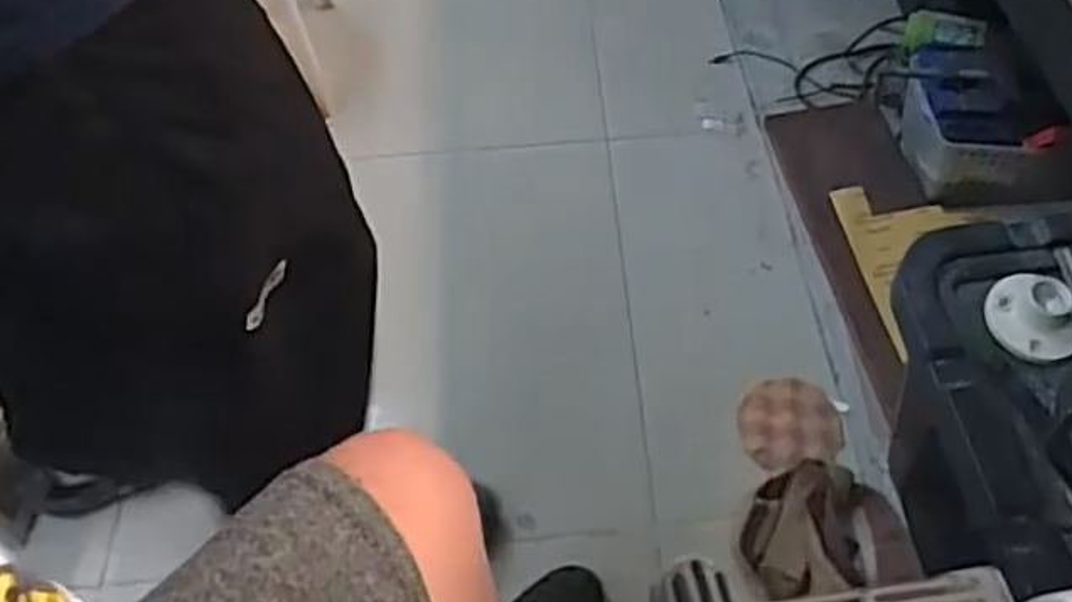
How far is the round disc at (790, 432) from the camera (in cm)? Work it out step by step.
Opposite edges: (736, 427), (843, 427)
Physical size ≈ 12.9 cm
Size in pixels = 843 − 736 = 107 px
Focal length ≈ 970 px
Distance = focal length × physical size ÷ size in pixels = 970 × 12.9 ÷ 107 = 116.9 cm
